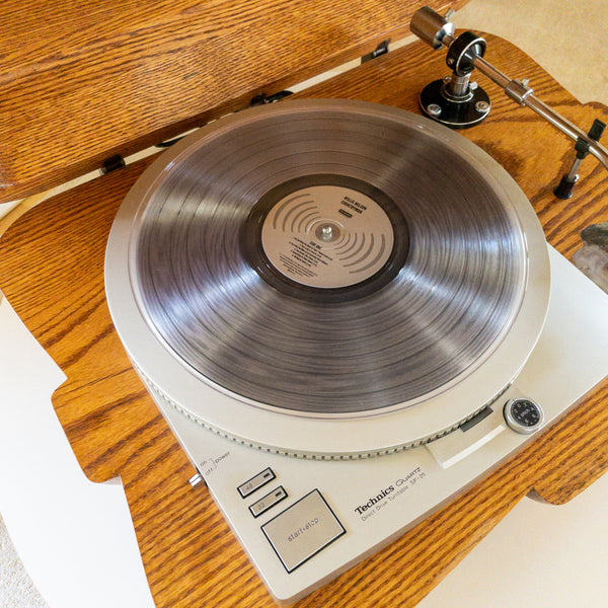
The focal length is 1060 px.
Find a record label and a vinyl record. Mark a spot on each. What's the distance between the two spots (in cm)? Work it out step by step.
Record label: at (327, 236), depth ≈ 81.0 cm
Vinyl record: at (326, 259), depth ≈ 80.0 cm
Offset in the image plane ≈ 1.8 cm
Depth offset = 81.0 - 80.0 = 1.0 cm
Straight-line distance = sqrt(offset in the image plane^2 + depth offset^2) = sqrt(1.8^2 + 1.0^2) = 2.1 cm
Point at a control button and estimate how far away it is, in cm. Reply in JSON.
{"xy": [303, 530], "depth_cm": 69.9}
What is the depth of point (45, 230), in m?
0.879
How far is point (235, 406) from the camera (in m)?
0.721
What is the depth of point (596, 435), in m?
0.792
